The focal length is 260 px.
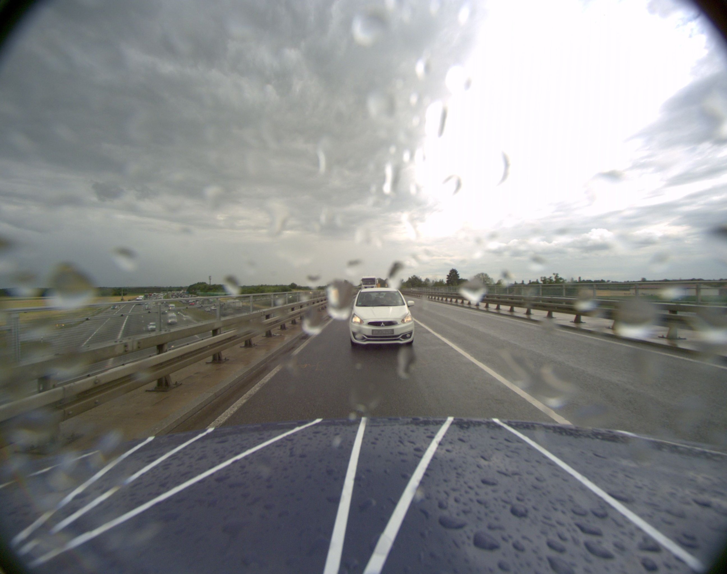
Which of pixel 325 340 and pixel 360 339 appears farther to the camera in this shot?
pixel 325 340

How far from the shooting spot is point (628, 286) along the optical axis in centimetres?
1012

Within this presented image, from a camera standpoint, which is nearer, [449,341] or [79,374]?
[79,374]

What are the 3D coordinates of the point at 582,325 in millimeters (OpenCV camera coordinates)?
(7373, 1192, 8632)

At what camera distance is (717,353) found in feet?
17.3

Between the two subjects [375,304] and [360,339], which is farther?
[375,304]

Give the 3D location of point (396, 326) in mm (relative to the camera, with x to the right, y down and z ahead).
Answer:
(812, 937, 6503)

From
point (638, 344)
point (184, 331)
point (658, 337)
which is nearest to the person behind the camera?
point (184, 331)

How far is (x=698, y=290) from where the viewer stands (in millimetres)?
7992

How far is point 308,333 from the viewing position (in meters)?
9.34

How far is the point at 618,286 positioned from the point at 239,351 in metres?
14.3

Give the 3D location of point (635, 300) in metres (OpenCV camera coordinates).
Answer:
(10.50, 0.40, 9.90)

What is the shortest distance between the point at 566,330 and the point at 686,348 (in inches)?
104

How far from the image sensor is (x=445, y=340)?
7.51 meters

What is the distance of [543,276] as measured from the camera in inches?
2154

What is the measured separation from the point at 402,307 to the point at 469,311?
29.4 ft

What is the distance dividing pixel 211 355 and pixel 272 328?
9.32 feet

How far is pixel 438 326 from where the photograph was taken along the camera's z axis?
996cm

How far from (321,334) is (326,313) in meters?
6.77

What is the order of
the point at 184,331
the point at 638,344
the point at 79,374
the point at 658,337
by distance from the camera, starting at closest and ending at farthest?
the point at 79,374
the point at 184,331
the point at 638,344
the point at 658,337

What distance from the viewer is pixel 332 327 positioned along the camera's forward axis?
34.4 feet

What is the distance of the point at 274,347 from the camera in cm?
690

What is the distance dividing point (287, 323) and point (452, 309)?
1158cm
